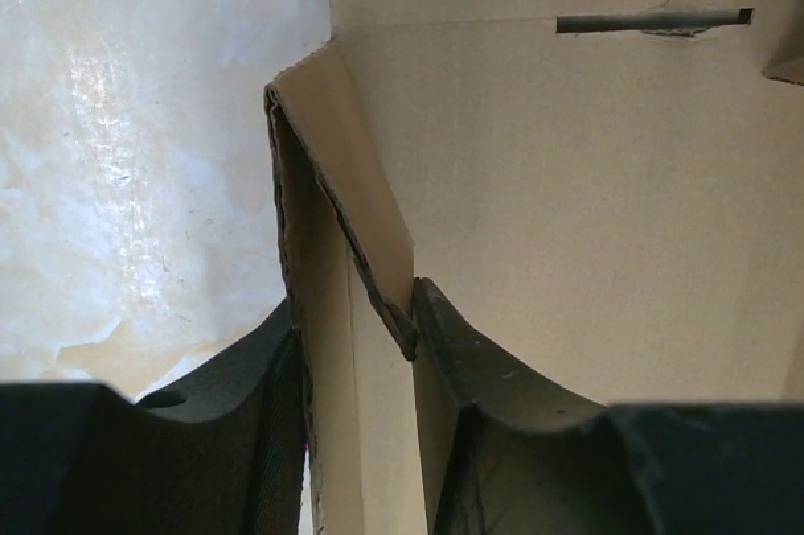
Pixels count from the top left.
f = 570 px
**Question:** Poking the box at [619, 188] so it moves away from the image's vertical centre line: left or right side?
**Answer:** Left.

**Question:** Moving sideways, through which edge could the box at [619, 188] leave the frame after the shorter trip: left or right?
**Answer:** Right.

